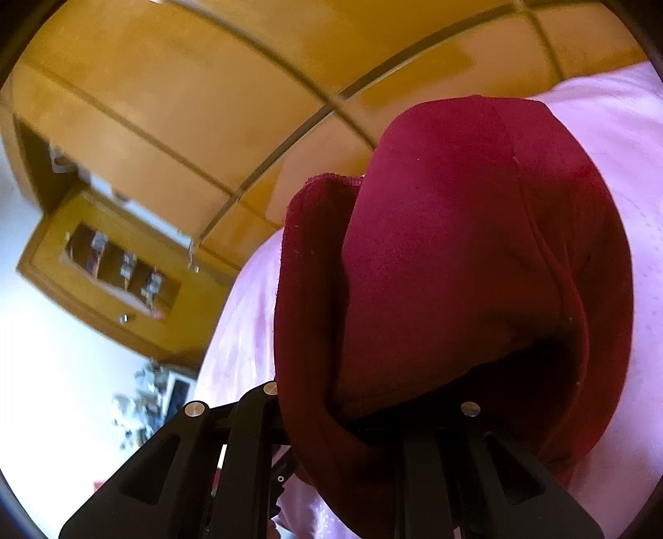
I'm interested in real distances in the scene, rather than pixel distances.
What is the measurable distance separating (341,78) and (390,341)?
43.5cm

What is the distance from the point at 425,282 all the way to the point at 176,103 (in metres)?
0.602

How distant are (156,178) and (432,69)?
0.739 m

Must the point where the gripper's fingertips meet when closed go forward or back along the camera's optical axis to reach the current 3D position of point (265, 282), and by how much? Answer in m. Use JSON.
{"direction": "forward", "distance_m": 0.363}

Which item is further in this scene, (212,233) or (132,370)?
(132,370)

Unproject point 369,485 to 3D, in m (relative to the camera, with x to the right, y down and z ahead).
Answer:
(0.012, 0.064, 0.060)

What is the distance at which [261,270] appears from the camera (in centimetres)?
54.8

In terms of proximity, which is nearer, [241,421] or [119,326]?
[241,421]

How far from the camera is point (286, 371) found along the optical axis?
7.0 centimetres

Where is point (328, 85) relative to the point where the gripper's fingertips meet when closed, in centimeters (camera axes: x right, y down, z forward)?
(-0.6, -36.0, 22.0)

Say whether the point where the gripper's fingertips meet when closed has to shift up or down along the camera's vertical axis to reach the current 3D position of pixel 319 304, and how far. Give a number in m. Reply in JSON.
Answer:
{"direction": "up", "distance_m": 0.028}

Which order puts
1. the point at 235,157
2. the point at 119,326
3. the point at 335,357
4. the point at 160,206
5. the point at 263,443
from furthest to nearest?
the point at 119,326, the point at 160,206, the point at 235,157, the point at 335,357, the point at 263,443

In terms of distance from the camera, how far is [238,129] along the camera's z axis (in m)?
0.446

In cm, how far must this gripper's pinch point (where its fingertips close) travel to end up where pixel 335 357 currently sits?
5.2

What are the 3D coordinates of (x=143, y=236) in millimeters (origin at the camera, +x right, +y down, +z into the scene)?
(-1637, -360, 1808)

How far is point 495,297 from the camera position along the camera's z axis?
2.43 inches

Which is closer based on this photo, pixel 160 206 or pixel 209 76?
pixel 209 76

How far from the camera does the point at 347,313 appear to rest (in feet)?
0.266

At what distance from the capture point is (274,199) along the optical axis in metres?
0.621

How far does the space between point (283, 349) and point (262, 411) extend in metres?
0.021

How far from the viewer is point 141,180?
1.981 feet

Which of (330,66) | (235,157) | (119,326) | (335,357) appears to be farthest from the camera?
(119,326)

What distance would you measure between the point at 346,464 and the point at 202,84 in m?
0.575

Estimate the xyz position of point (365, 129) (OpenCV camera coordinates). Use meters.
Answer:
(0.063, -0.271, 0.416)

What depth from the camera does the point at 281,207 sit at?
0.646 m

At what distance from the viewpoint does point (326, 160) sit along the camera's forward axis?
49.4 cm

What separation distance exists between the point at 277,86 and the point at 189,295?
6.888 feet
